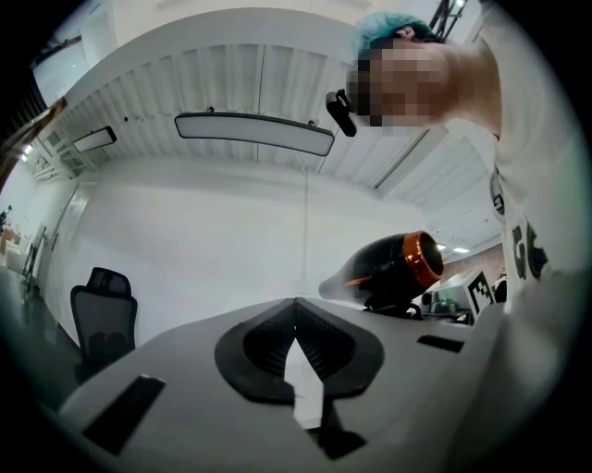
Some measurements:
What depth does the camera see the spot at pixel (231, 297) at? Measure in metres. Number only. 0.84
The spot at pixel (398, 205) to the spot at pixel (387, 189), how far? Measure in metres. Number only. 0.40
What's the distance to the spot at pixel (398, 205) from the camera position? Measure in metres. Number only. 1.73
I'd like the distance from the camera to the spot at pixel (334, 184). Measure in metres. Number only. 1.54
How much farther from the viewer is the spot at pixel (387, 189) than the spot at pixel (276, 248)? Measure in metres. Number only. 0.47
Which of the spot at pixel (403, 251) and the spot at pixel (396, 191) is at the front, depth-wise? spot at pixel (403, 251)
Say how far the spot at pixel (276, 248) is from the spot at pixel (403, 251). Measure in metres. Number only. 0.97
